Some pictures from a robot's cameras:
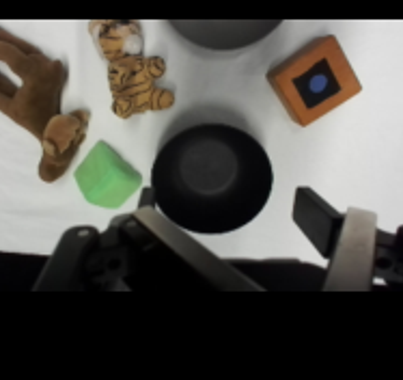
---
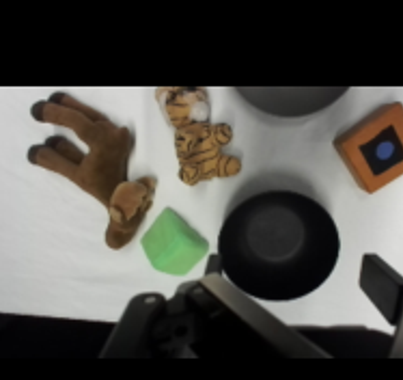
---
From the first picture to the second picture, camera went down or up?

up

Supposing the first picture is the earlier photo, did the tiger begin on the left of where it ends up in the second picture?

yes

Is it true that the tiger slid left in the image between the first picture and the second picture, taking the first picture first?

no

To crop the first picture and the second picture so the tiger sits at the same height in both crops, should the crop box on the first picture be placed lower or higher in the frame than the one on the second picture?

higher

